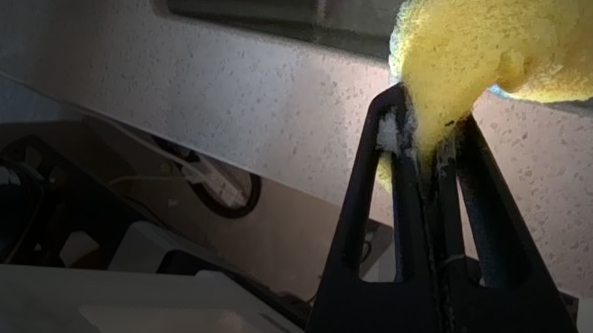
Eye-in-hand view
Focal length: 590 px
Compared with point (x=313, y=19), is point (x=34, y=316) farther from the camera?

no

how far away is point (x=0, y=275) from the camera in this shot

The depth is 31.4 cm.

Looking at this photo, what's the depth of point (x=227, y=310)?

I'd estimate 44.5 cm.

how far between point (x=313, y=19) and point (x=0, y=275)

That's roughly 43.5 cm.

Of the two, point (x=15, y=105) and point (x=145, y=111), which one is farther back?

I'd go with point (x=15, y=105).

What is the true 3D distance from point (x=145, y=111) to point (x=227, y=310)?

Best guess: 18.8 cm.

